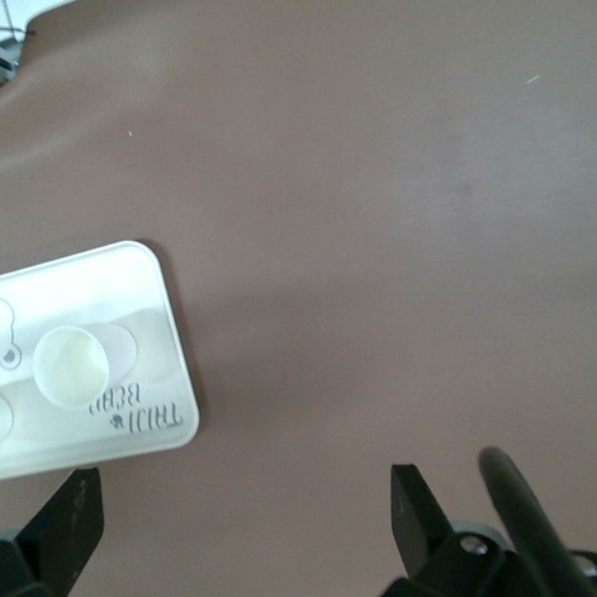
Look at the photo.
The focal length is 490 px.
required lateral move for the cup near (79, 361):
left
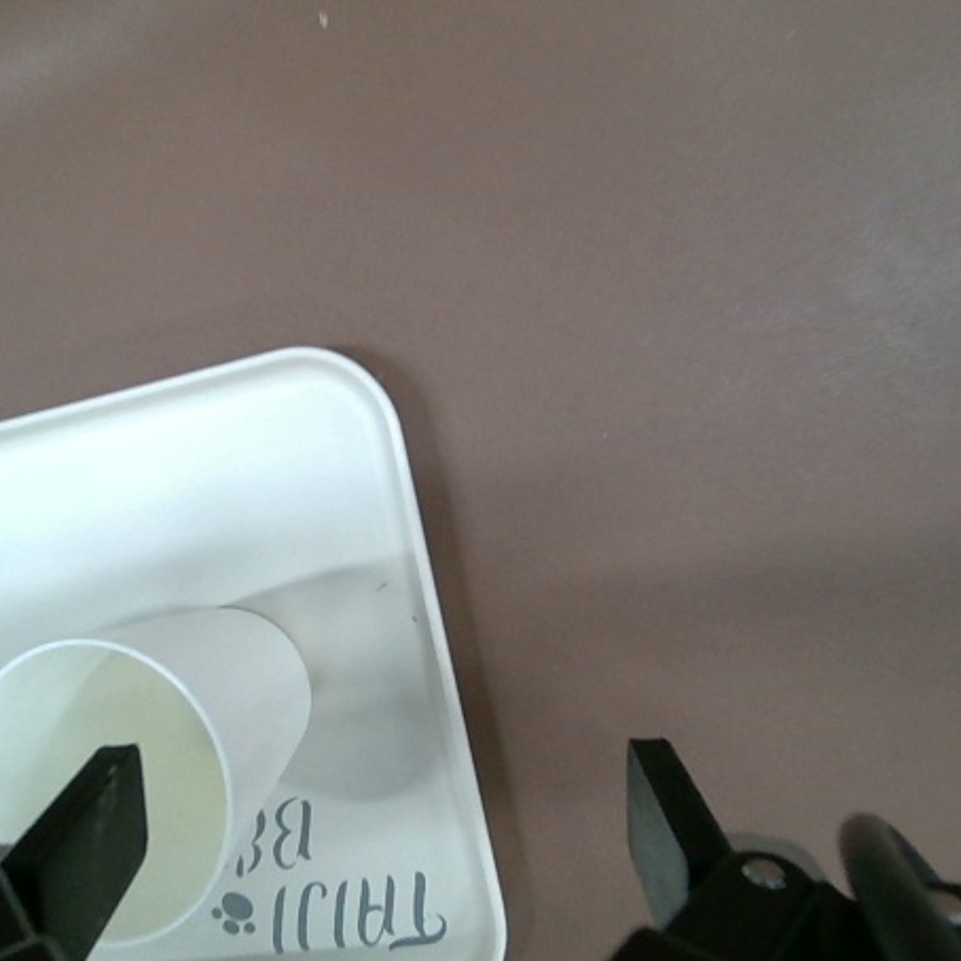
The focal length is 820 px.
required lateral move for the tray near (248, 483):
left
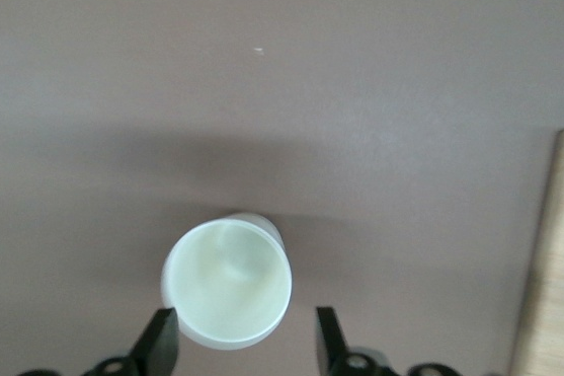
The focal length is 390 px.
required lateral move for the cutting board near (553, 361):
right
